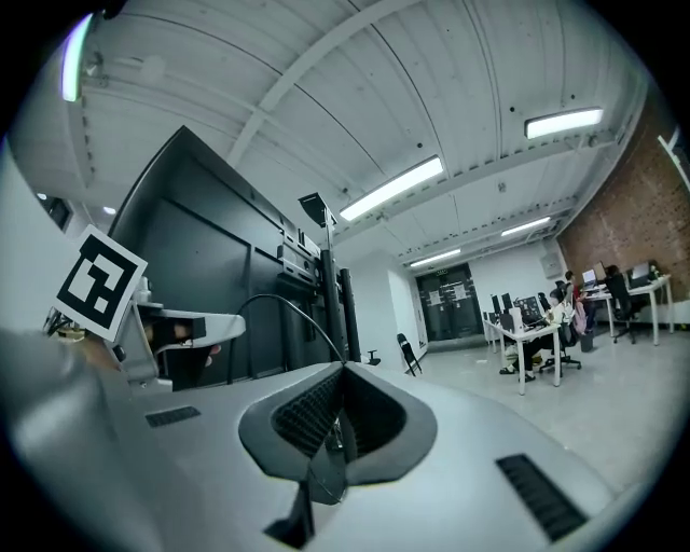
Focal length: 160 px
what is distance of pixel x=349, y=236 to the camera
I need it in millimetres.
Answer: ~2772 mm
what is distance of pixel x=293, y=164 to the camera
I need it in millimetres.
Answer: ~1486 mm
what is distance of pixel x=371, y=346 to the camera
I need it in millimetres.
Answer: ~3495 mm
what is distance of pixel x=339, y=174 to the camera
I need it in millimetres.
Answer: ~1697 mm
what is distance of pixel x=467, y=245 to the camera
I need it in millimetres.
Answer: ~3716 mm
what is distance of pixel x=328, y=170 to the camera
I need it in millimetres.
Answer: ~1636 mm
